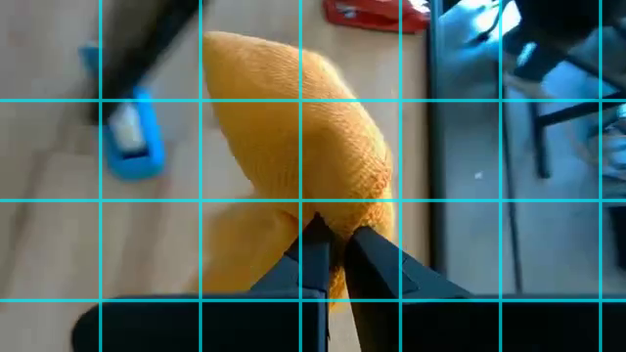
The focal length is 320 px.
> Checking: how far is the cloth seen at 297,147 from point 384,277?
0.059 metres
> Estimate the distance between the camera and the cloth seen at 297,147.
0.111 metres
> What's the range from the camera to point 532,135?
2.076 metres
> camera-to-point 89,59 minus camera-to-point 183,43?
-0.101 metres
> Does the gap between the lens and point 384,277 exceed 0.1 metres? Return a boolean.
false
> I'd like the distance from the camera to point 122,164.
0.281 metres
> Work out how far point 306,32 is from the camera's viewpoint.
0.458 metres
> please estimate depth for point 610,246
2.240 metres
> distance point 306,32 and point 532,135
2.169 metres
